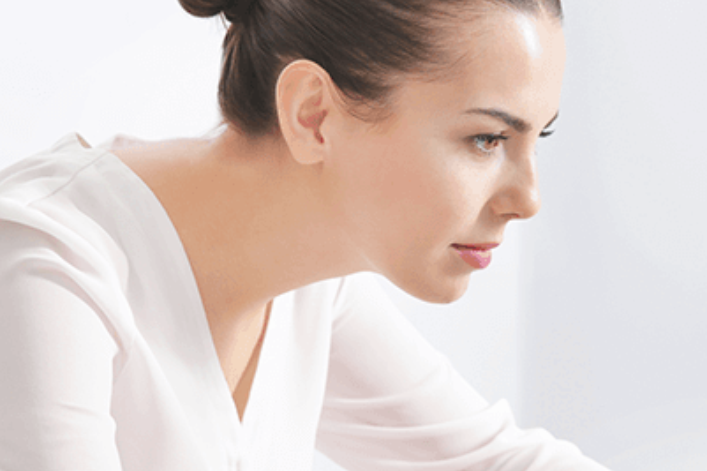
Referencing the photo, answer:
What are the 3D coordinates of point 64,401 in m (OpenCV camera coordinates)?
(-0.19, 0.11, 1.01)

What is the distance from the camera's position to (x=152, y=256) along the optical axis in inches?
47.5

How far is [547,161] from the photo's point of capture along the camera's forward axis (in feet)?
12.8

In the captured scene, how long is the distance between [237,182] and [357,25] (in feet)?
0.60

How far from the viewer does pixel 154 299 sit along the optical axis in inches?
47.2

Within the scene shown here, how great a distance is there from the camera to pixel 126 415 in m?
1.17

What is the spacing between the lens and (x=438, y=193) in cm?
117

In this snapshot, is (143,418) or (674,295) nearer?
(143,418)

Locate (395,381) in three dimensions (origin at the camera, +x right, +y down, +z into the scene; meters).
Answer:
(0.04, 0.14, 1.50)

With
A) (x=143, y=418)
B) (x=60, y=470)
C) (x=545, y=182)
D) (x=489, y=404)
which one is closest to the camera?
(x=60, y=470)

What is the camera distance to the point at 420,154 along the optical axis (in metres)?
1.18

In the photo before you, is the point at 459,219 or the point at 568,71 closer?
the point at 459,219

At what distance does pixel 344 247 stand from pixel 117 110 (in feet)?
6.65

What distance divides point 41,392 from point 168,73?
2350 mm

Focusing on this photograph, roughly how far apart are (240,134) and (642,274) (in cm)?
275

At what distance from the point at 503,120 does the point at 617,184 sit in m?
2.81

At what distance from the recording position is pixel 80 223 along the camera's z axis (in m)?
1.17

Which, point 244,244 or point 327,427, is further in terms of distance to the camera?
point 327,427

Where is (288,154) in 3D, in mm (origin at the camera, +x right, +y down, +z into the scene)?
(-53, -67, 1288)

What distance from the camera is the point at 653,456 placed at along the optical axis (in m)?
3.98

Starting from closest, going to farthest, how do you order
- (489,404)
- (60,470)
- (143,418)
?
(60,470) → (143,418) → (489,404)

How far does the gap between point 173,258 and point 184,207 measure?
0.25ft

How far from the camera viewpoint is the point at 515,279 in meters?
3.82
